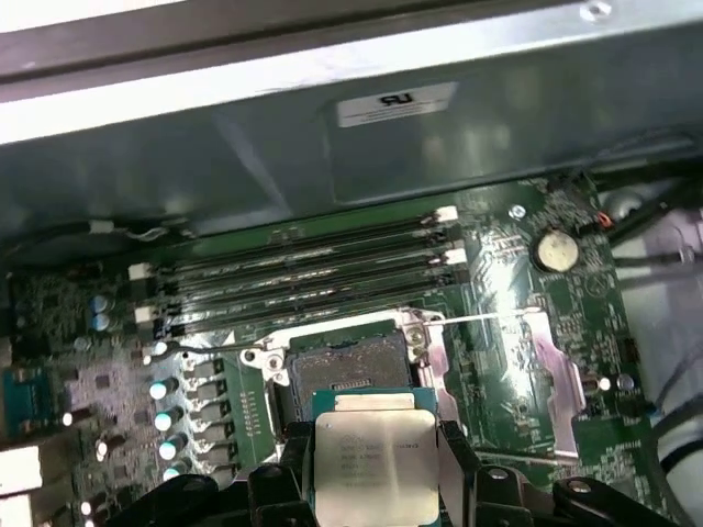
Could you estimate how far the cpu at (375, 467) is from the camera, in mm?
approx. 149 mm
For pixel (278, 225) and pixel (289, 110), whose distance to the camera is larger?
pixel (278, 225)
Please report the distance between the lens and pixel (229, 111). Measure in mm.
approx. 78 mm
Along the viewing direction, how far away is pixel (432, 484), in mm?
approx. 149 mm
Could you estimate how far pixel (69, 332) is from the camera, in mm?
approx. 217 mm
